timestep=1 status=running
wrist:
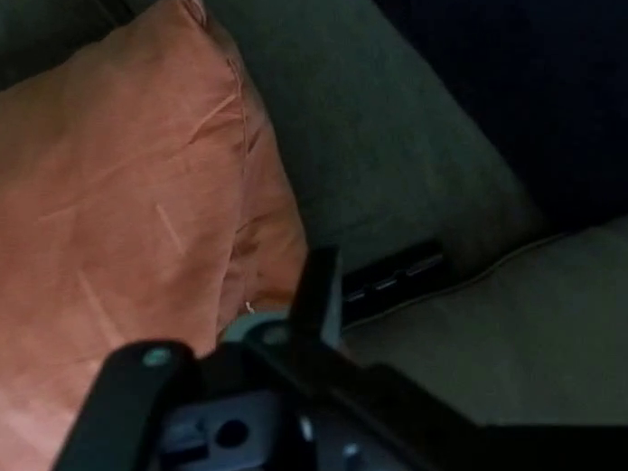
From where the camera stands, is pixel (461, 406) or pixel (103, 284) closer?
pixel (103, 284)

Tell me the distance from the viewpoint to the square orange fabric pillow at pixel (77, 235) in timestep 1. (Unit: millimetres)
about 486 millimeters

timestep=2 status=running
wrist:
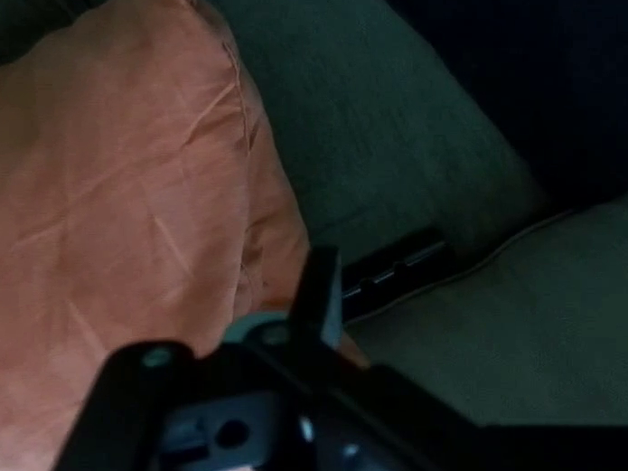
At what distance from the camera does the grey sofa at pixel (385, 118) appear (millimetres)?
about 689 millimeters

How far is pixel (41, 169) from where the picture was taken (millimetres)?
about 403 millimeters

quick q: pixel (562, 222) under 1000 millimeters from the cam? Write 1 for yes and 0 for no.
1

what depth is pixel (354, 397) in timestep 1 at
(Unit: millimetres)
about 92 millimeters

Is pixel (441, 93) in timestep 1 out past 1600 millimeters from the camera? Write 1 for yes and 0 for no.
0

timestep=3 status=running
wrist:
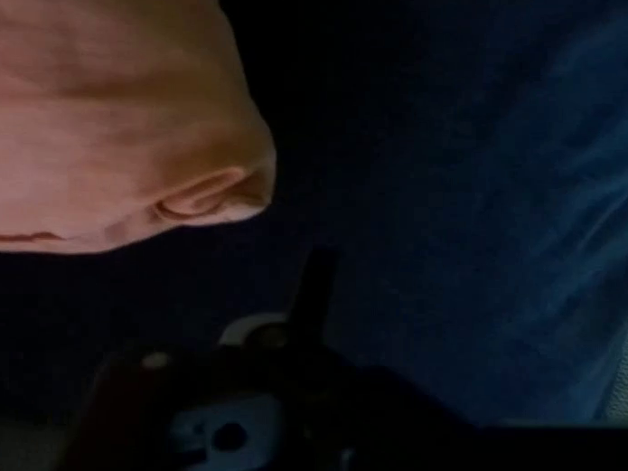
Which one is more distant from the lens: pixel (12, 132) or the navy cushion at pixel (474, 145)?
the navy cushion at pixel (474, 145)

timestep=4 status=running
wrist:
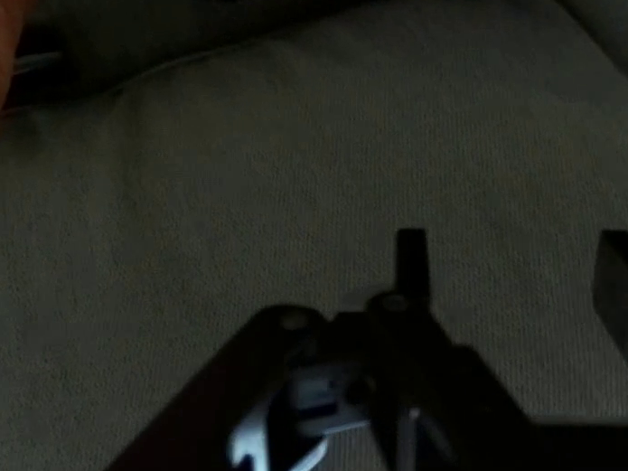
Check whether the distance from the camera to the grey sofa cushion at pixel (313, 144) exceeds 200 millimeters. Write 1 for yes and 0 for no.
1

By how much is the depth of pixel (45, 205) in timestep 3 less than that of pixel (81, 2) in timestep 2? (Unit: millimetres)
488 millimeters

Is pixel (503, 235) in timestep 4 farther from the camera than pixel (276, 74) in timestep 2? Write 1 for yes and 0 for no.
0

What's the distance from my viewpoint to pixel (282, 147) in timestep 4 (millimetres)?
about 467 millimeters

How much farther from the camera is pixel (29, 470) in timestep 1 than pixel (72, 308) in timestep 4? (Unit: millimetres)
101 millimeters

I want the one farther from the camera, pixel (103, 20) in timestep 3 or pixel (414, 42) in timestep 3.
pixel (414, 42) in timestep 3

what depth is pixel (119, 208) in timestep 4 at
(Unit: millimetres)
about 475 millimeters

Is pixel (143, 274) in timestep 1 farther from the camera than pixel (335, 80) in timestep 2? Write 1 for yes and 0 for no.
0

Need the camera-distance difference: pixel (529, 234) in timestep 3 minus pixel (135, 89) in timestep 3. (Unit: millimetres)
about 85 millimeters

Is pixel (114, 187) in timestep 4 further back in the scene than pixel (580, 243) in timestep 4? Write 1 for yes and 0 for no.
1

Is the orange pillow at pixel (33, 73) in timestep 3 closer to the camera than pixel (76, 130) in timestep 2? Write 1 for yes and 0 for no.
1

